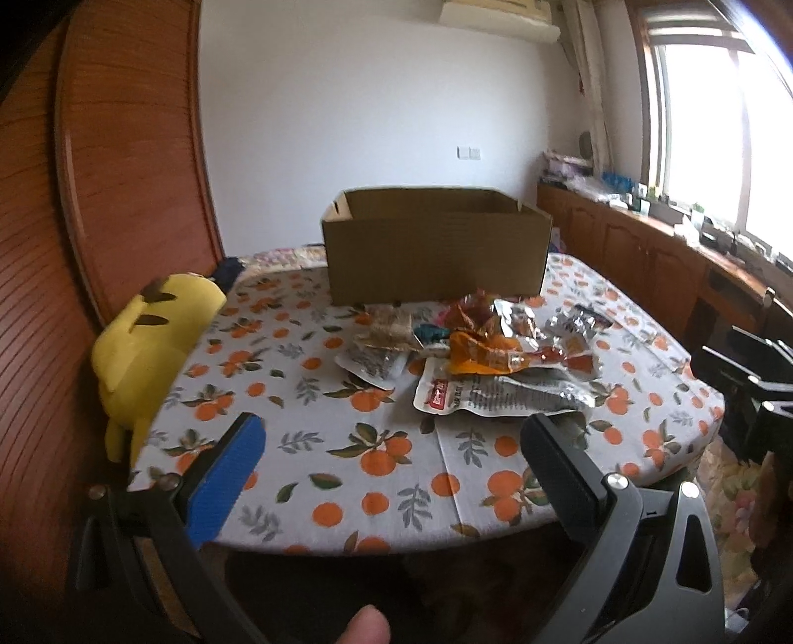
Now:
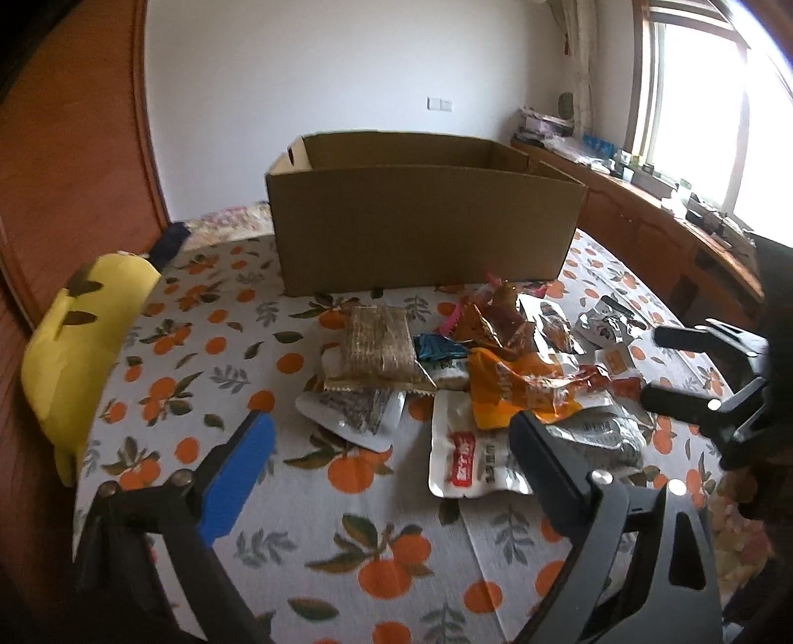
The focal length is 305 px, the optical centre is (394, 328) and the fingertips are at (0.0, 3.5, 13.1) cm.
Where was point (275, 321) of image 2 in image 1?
[324, 320]
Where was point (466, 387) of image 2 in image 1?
[448, 355]
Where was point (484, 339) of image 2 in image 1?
[464, 326]
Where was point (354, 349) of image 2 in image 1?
[374, 325]
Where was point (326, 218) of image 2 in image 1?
[361, 251]
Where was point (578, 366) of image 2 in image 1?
[537, 347]
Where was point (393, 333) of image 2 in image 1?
[400, 319]
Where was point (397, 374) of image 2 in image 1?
[399, 337]
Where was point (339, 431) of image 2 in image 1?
[361, 375]
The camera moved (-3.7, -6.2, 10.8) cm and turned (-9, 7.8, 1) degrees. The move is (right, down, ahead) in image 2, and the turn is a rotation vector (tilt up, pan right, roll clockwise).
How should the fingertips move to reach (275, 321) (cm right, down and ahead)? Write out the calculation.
In image 1: (324, 320)
Lens distortion: small
With the camera's turn undone = (324, 320) rotated by (9, -7.8, -1) degrees = (276, 272)
Parallax in y = 272 - 321 = -49 px
Pixels from centre = 272 - 328 = -56 px
Depth = (focal length * move down - pixels from centre * move ahead) / parallax = (305 * (-6.2) - (-56) * 10.8) / (-49) = (-1891 - (-604.8)) / (-49) = -1286.2 / (-49) = 26.2 cm
Right of the camera ≈ -10.7 cm
Down from the camera ≈ -0.7 cm
Offset = (right, down, depth) - fingertips = (-10.7, -0.7, 26.2) - (0.0, 3.5, 13.1) = (-10.7, -4.2, 13.1) cm
Would the fingertips close on that exact spot? no
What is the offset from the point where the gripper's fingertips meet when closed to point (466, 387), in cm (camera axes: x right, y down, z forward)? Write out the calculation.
In image 1: (448, 355)
Lens distortion: small
With the camera's turn undone = (448, 355) rotated by (9, -7.8, -1) degrees = (406, 306)
Parallax in y = 306 - 387 = -81 px
Pixels from centre = 306 - 328 = -22 px
Depth = (focal length * move down - pixels from centre * move ahead) / parallax = (305 * (-6.2) - (-22) * 10.8) / (-81) = (-1891 - (-237.6)) / (-81) = -1653.4 / (-81) = 20.4 cm
Right of the camera ≈ 5.0 cm
Down from the camera ≈ 4.1 cm
Offset = (right, down, depth) - fingertips = (5.0, 4.1, 20.4) - (0.0, 3.5, 13.1) = (5.0, 0.6, 7.3) cm
Would the fingertips close on that exact spot? no
